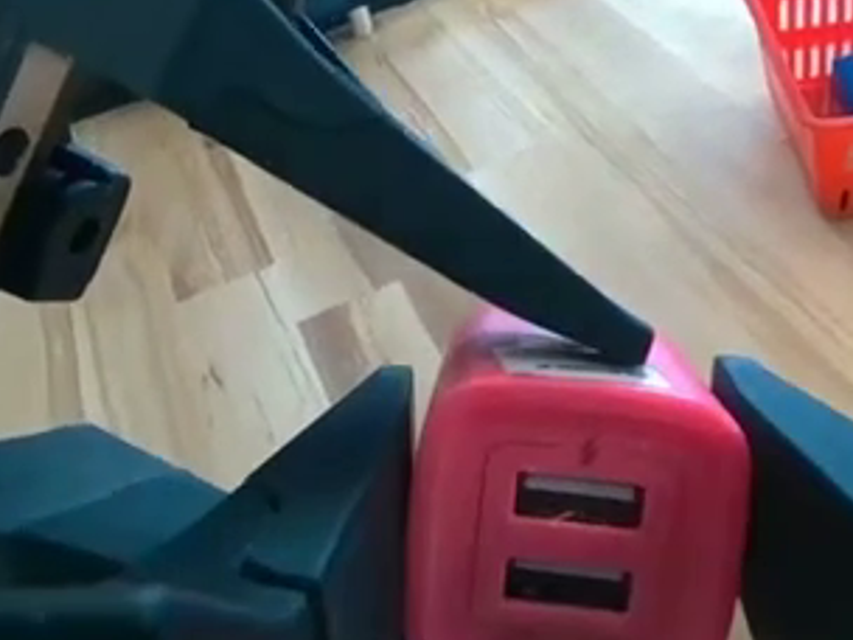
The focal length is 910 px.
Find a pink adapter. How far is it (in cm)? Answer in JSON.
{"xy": [573, 509], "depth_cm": 8.2}
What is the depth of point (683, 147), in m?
0.41
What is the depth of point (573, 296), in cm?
8.9
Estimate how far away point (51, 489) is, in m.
0.10
